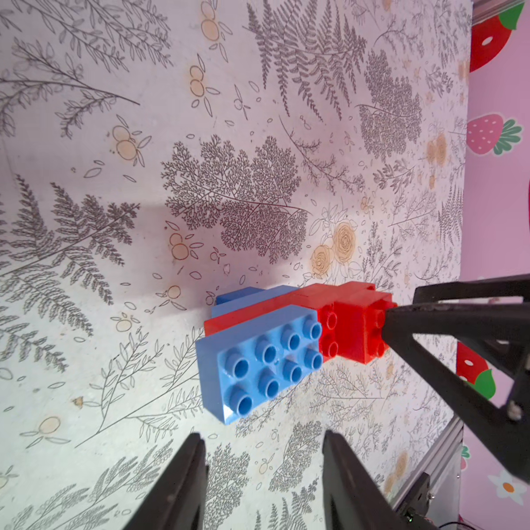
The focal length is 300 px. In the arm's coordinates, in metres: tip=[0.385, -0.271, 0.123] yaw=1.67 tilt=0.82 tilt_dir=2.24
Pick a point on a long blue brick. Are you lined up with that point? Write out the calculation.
Long blue brick: at (264, 367)
Where the gripper would land, going straight down: (208, 401)
Gap right in the picture ≈ 0.025 m
Gap up in the picture ≈ 0.009 m
Picture right, in the arm's axes = (cos(yaw), sin(yaw)) = (cos(1.67), sin(1.67)) = (-0.099, 0.995)
Picture up, in the arm's axes = (-sin(yaw), cos(yaw)) = (-0.995, -0.099)
Move = gap right × picture right + gap up × picture up = 0.025 × (-0.099, 0.995) + 0.009 × (-0.995, -0.099) = (-0.011, 0.024) m
Goal = tip + move = (0.385, -0.271) + (-0.011, 0.024) = (0.374, -0.247) m
Length of the move = √((-0.011)² + 0.024²) = 0.026 m
Lined up (within 0.02 m)? 0.026 ≥ 0.02, so no
